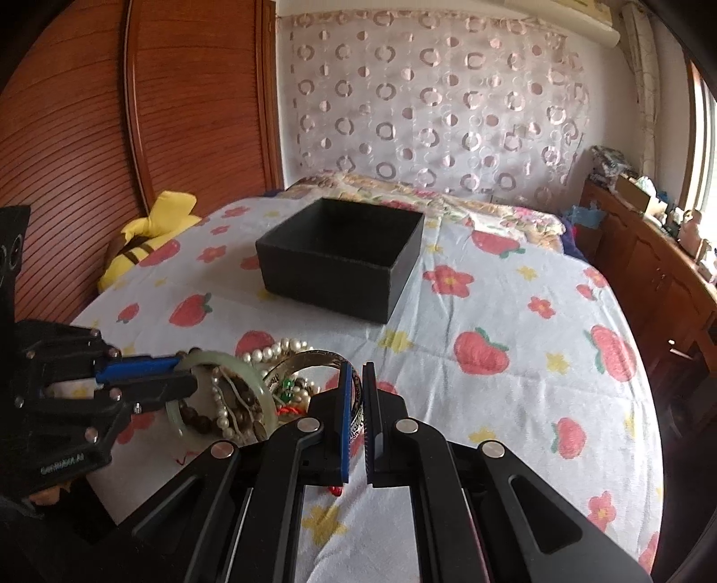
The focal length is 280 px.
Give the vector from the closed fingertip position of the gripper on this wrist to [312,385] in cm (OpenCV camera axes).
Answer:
(-3.2, 2.1, 5.4)

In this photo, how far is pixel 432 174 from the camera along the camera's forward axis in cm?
187.8

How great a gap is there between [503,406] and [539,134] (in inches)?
82.48

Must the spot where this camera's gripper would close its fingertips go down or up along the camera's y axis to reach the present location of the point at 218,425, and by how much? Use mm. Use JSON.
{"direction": "down", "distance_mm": 42}

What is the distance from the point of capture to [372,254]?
1.034 feet

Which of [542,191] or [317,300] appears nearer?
[317,300]

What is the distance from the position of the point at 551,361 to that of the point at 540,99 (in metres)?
2.069

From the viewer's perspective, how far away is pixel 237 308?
25.2 cm

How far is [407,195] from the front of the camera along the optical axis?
1.284 m

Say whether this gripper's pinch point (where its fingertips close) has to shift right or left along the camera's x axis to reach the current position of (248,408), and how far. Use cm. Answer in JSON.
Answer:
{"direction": "left", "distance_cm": 6.8}

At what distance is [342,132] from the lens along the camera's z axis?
1.857 m

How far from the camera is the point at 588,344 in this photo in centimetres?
20.5

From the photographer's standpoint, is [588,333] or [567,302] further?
[567,302]

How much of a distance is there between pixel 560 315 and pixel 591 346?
0.051 meters

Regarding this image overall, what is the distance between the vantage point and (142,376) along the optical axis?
0.349 ft

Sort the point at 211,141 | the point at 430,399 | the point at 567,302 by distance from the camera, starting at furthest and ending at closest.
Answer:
1. the point at 211,141
2. the point at 567,302
3. the point at 430,399

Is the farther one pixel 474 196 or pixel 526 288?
pixel 474 196

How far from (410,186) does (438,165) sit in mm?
280

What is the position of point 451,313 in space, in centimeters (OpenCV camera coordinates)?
(8.7, 1.0, 24.5)

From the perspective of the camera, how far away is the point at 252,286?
27.9 centimetres

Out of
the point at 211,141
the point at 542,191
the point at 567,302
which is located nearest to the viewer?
the point at 567,302

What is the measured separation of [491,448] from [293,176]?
2498 mm

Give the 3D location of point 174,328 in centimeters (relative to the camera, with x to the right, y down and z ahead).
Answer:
(-18.2, 2.5, 23.0)

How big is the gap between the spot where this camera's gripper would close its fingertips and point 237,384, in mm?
87

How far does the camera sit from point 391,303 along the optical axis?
0.228 metres

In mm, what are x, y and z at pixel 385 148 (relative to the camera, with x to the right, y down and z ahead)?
(214, -1163, 1853)

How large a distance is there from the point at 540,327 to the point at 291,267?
0.242 m
